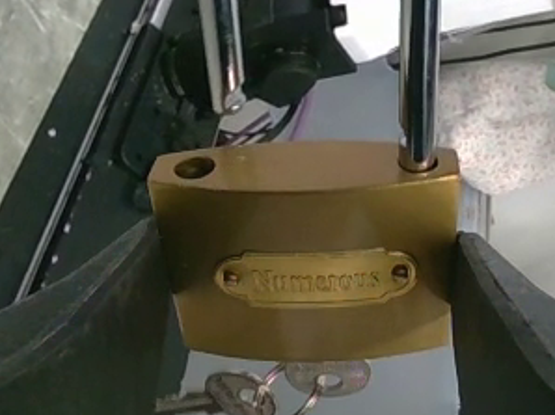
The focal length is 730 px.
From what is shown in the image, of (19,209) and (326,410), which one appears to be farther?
(326,410)

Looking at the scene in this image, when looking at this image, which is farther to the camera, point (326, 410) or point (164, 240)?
point (326, 410)

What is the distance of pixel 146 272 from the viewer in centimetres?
12.3

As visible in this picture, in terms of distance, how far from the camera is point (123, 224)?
473 mm

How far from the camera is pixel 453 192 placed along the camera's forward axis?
127 mm

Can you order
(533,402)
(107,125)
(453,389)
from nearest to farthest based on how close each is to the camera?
(533,402) → (107,125) → (453,389)

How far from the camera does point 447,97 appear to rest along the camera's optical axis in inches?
33.42

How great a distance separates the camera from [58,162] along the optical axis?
17.77 inches

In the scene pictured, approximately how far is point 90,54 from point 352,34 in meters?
0.177

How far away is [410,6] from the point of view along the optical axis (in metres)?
0.114

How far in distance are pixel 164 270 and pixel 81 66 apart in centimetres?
37.4

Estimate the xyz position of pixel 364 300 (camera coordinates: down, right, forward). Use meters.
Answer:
(0.017, 0.016, 0.137)

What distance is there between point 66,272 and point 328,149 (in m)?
0.329

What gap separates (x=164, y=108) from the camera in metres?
0.514

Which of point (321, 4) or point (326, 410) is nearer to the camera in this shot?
point (321, 4)

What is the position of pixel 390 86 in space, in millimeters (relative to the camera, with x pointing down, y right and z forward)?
(-139, 130, 824)

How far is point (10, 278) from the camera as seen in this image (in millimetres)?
412

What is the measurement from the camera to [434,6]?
0.374ft

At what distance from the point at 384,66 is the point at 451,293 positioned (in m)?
0.712

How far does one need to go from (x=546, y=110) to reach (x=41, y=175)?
0.602m

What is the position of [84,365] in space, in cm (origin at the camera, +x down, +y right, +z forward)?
(1.9, -2.4, 9.5)

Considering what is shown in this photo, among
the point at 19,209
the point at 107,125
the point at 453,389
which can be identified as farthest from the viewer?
the point at 453,389

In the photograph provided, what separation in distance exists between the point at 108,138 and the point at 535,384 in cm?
42.9
